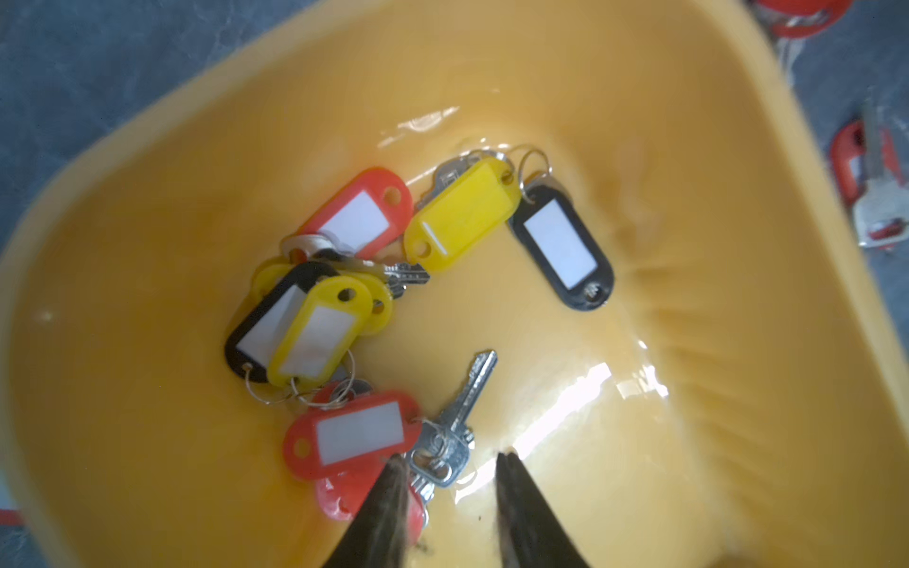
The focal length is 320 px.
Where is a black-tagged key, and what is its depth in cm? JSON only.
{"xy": [550, 231], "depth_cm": 11.6}
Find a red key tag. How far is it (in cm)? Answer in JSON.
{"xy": [364, 217], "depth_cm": 10.8}
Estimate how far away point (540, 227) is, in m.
0.116
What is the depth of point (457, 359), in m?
0.123
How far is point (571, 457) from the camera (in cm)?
12.8
